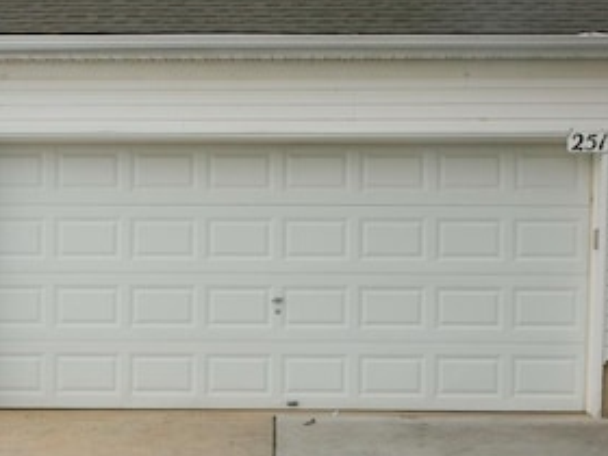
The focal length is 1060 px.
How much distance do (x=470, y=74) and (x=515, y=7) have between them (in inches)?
33.2

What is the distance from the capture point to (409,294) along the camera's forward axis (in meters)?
9.06

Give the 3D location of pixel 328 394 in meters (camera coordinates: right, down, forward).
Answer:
(0.20, 1.40, 9.00)

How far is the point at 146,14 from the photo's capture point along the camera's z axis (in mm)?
9006

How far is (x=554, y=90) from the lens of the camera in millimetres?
9016

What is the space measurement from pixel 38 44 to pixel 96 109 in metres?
0.72

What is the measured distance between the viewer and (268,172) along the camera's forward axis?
903 cm

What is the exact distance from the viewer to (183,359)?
29.2 ft

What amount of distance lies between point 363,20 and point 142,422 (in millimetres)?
3793

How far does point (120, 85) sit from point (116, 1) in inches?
38.3

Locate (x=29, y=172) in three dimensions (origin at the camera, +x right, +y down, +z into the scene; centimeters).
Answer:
(-235, -48, 886)

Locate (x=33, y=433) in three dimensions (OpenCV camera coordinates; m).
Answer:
(-2.05, 1.56, 7.85)

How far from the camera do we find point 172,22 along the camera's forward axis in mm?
8849

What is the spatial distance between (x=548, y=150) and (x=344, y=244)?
1.87 m

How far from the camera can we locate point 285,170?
9038mm

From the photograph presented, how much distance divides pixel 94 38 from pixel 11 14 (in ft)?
3.04

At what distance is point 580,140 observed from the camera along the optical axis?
354 inches

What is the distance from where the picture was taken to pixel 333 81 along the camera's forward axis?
8.90 meters
